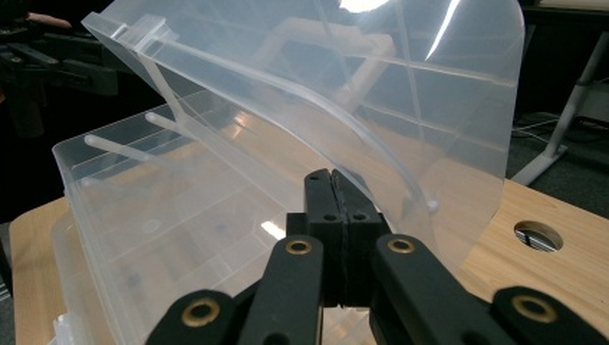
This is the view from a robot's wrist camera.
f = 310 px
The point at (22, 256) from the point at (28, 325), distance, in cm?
I'd say 12.5 centimeters.
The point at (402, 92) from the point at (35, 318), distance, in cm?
I'd say 44.9 centimeters.
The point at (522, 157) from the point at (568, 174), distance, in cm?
I'd say 19.5 centimeters.
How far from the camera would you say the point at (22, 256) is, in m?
Estimated at 0.417 meters.
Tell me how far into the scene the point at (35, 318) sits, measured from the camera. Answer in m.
Approximately 0.342 meters.
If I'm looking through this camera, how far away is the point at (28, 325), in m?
Close to 0.337 meters.
